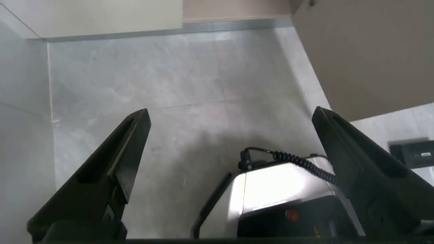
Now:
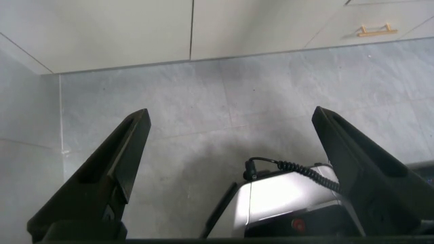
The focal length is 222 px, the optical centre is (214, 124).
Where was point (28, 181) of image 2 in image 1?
[16, 145]
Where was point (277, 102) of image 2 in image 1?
[270, 76]
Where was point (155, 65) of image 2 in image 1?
[147, 35]
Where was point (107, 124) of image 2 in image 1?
[98, 94]
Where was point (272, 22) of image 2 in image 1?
out of view
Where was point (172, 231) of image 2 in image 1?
[163, 200]
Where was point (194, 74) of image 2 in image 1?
[187, 46]
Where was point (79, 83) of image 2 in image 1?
[68, 52]
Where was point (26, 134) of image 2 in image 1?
[13, 97]
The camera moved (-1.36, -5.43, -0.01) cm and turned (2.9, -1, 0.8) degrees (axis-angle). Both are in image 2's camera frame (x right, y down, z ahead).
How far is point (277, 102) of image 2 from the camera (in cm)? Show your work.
Same point in image 1: (270, 76)
Lens distortion: small
Corrected for the turn = (270, 76) rotated by (-2.9, 1, -0.8) degrees = (273, 87)
Shift in y = 87 − 102 = -15 px
Pixels from centre = 87 − 124 = -37 px
Depth = (focal length × move down − pixels from centre × move ahead) ÷ shift = (222 × (-5.43) − (-37) × (-0.01)) ÷ (-15) = (-1205.46 − 0.37) ÷ (-15) = -1205.83 ÷ (-15) = 80.4 cm
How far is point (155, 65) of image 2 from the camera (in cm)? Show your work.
Same point in image 1: (147, 35)
Lens distortion: small
Corrected for the turn = (147, 35) rotated by (-2.9, 1, -0.8) degrees = (151, 49)
Shift in y = 49 − 65 = -16 px
Pixels from centre = 49 − 124 = -75 px
Depth = (focal length × move down − pixels from centre × move ahead) ÷ shift = (222 × (-5.43) − (-75) × (-0.01)) ÷ (-16) = (-1205.46 − 0.75) ÷ (-16) = -1206.21 ÷ (-16) = 75.4 cm
